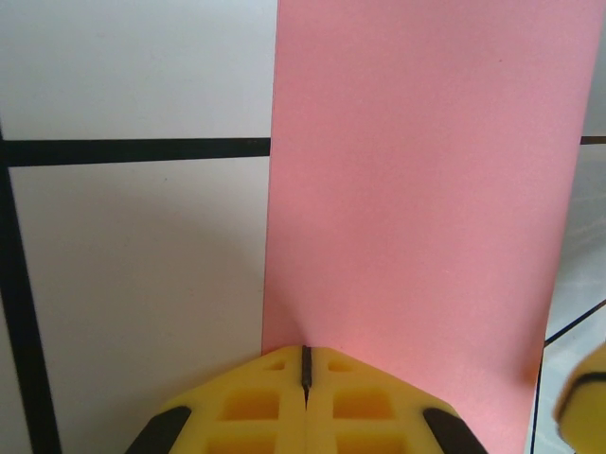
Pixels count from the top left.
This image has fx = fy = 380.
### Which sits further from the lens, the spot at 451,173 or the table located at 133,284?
The spot at 451,173

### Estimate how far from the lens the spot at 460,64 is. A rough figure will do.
11 cm

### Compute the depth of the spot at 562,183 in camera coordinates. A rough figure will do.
17 cm

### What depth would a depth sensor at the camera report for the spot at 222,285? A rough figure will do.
8 cm

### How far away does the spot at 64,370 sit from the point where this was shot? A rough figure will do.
7 cm

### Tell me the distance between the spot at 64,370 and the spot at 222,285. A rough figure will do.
3 cm

